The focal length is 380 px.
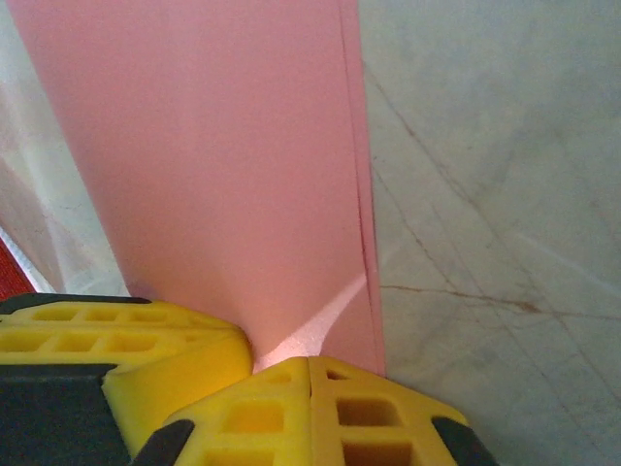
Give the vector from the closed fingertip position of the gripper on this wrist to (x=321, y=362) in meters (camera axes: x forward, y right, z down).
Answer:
(-0.008, 0.002, -0.006)

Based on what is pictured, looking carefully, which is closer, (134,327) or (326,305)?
(326,305)

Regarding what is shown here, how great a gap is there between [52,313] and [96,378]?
39 millimetres

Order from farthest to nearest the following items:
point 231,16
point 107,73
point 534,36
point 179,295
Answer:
point 179,295
point 107,73
point 231,16
point 534,36

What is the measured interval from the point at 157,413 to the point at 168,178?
2.17 inches

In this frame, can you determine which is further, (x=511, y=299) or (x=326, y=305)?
(x=326, y=305)

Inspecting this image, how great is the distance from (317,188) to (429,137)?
0.070ft

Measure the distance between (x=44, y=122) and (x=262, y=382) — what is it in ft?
0.425

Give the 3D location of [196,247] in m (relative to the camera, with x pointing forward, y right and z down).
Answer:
(0.102, -0.029, 0.003)

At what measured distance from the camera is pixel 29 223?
0.240 meters

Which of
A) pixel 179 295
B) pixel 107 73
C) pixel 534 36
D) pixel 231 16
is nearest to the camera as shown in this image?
pixel 534 36

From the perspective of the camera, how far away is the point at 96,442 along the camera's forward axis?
79 mm

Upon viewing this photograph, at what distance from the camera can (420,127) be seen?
0.156 feet

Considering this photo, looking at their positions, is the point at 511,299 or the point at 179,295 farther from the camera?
the point at 179,295

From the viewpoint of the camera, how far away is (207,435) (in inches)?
2.32

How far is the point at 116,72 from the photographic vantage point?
8.9 centimetres

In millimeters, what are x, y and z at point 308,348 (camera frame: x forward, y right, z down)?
(87, 0, 26)

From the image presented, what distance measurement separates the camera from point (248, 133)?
69mm

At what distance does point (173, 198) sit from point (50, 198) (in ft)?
0.384

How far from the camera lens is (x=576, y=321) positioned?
45 mm

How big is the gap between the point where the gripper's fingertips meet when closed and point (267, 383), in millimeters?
20

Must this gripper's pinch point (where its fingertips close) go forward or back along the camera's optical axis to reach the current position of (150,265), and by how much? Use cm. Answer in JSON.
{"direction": "forward", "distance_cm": 3.6}

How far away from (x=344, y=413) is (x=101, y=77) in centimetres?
9.7

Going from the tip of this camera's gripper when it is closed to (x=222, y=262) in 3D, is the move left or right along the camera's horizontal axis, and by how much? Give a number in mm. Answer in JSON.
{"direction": "left", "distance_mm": 22}

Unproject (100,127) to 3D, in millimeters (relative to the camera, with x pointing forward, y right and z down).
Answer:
(108, -59, -30)

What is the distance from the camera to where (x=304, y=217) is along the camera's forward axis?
69mm

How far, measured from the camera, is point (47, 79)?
118mm
